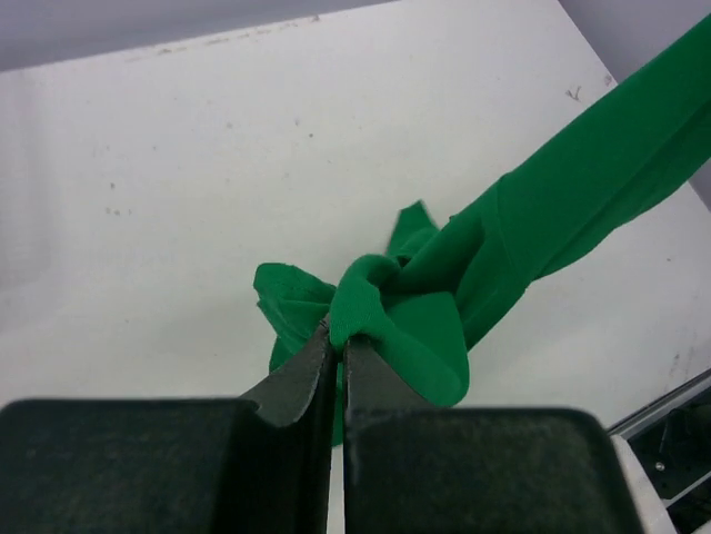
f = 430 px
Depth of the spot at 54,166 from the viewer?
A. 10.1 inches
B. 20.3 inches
B
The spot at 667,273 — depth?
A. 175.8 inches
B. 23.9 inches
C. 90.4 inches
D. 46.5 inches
B
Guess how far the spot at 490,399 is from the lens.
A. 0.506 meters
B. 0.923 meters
A
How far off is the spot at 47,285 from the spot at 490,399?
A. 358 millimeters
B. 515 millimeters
B
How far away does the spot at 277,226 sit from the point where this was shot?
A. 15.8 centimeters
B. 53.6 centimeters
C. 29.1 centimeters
B
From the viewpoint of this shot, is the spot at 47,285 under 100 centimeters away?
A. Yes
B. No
A
